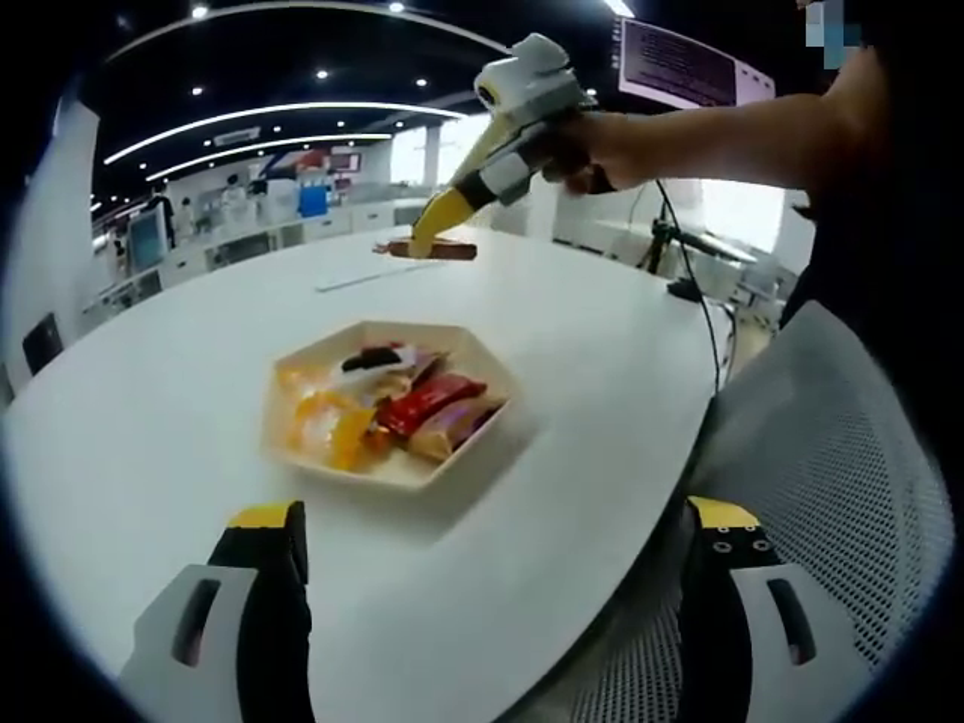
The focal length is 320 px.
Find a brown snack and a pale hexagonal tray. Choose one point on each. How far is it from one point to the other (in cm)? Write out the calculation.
Brown snack: pixel (446, 430), depth: about 20.5 cm
Pale hexagonal tray: pixel (407, 473), depth: about 19.5 cm
Offset across the image: about 3.8 cm
Depth offset = 20.5 - 19.5 = 1.0 cm
Total distance = sqrt(offset across the image^2 + depth offset^2) = sqrt(3.8^2 + 1.0^2) = 3.9 cm
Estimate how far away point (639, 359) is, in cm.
36.2
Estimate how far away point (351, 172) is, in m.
4.17
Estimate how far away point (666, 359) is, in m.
0.37
